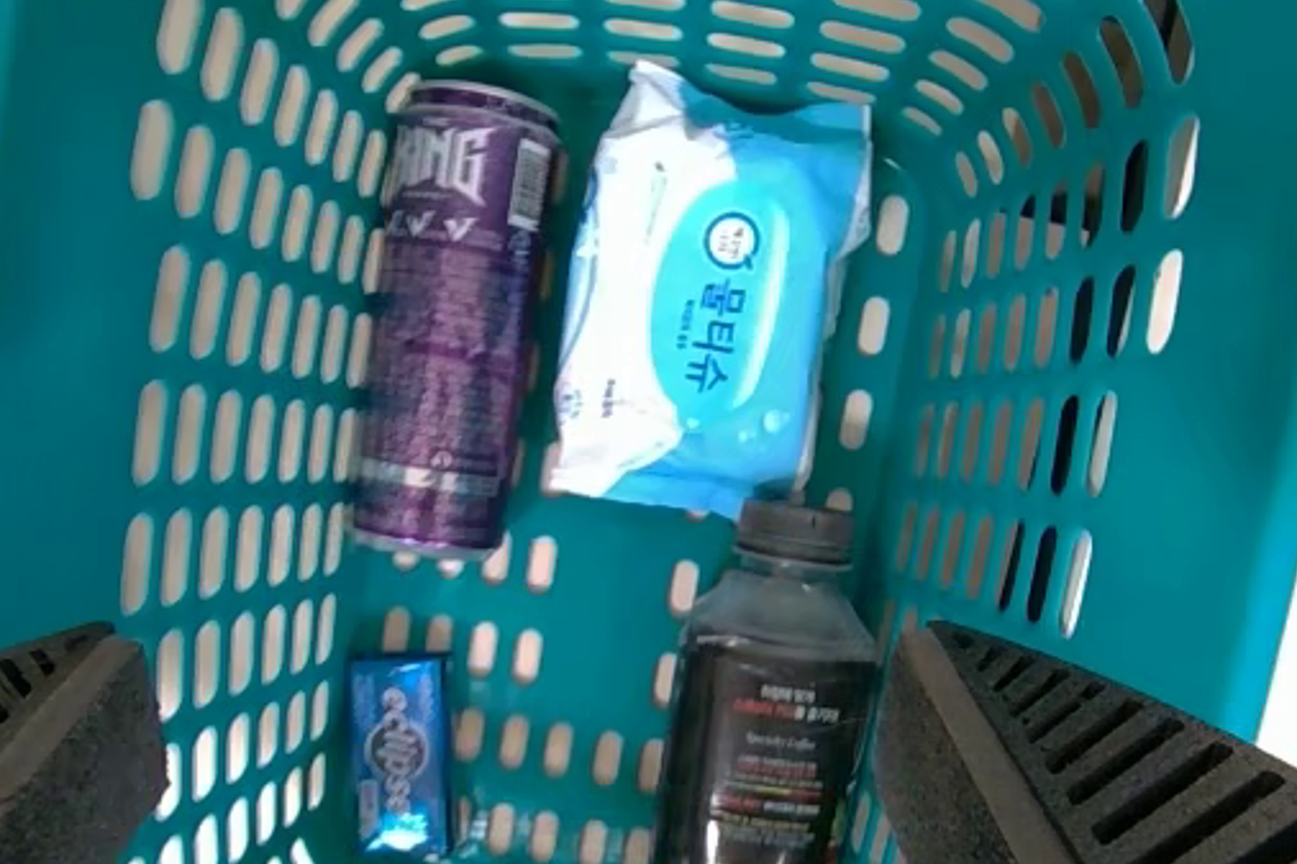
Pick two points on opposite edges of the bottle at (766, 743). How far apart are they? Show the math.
Physical size ≈ 6.1 cm
Edge pixels: (672, 728), (856, 758)
Size in pixels = √((856 − 672)² + (758 − 728)²) = 186 px
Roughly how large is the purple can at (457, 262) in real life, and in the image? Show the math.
Physical size ≈ 15.1 cm
Edge pixels: (419, 550), (482, 85)
Size in pixels = √((482 − 419)² + (550 − 85)²) = 469 px
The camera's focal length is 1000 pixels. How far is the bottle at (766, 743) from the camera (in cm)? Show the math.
Depth = focal length × physical size ÷ size in pixels = 1000 × 6.1 ÷ 186 = 32.8 cm
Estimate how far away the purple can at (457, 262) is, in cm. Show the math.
Depth = focal length × physical size ÷ size in pixels = 1000 × 15.1 ÷ 469 = 32.2 cm
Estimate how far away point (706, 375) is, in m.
0.338
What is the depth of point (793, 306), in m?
0.330
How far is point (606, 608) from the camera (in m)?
0.391
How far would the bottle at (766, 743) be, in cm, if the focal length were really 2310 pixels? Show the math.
Depth = focal length × physical size ÷ size in pixels = 2310 × 6.1 ÷ 186 = 75.8 cm
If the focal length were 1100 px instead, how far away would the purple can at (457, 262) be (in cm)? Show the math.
Depth = focal length × physical size ÷ size in pixels = 1100 × 15.1 ÷ 469 = 35.4 cm
